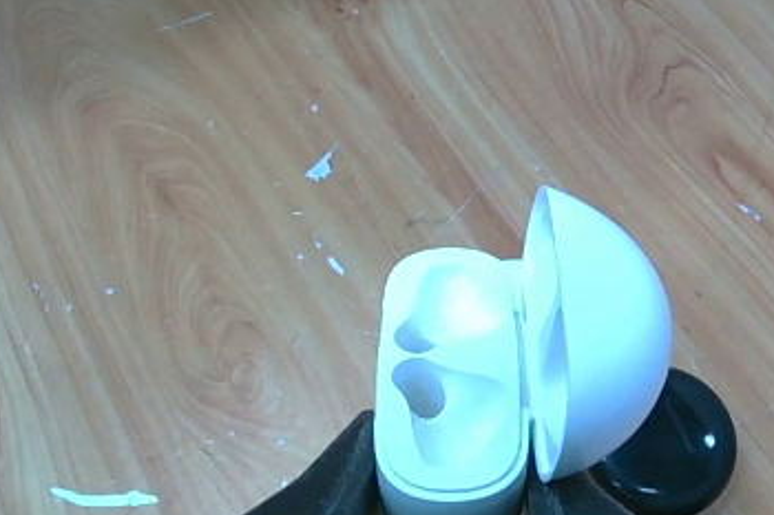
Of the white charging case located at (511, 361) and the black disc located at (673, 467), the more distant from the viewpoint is the black disc.
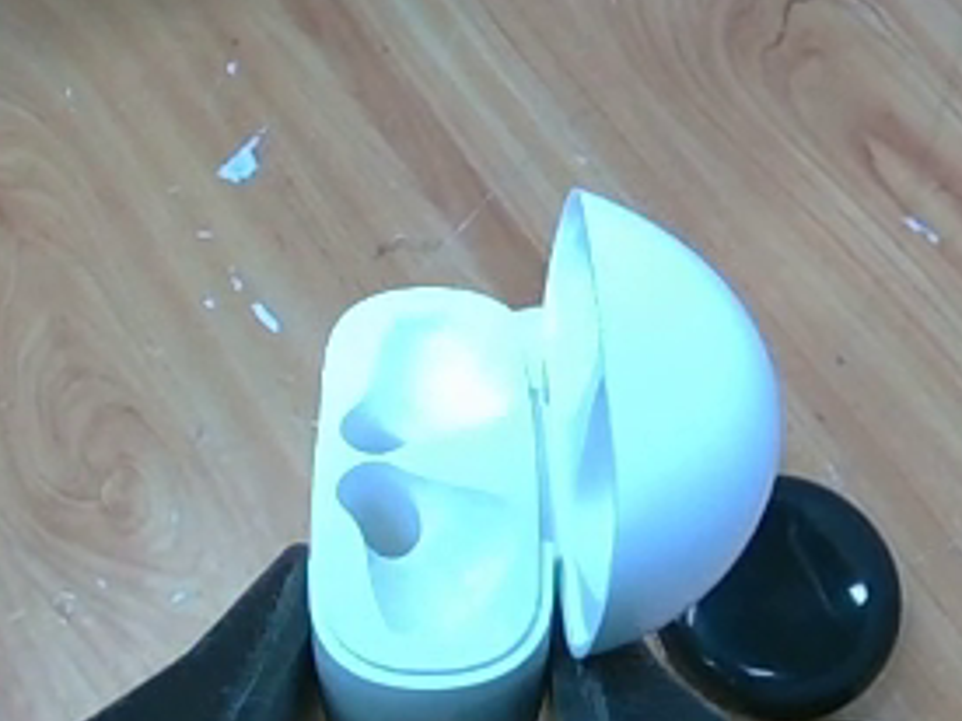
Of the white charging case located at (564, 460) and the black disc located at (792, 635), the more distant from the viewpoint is the black disc.
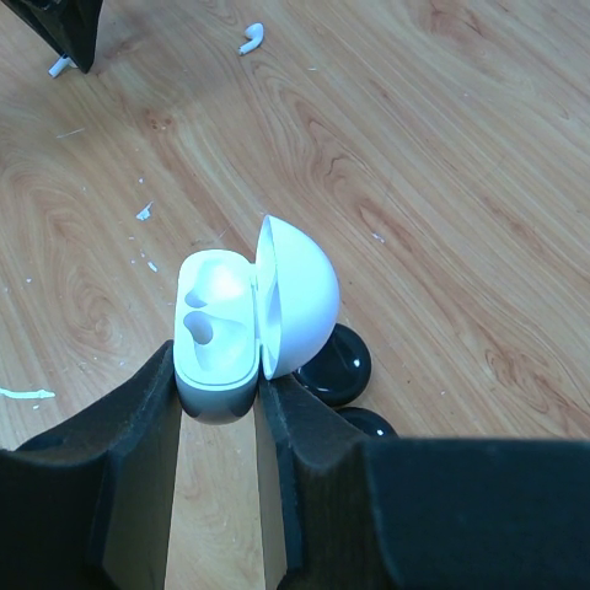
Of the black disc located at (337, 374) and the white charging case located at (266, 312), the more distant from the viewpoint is the black disc.
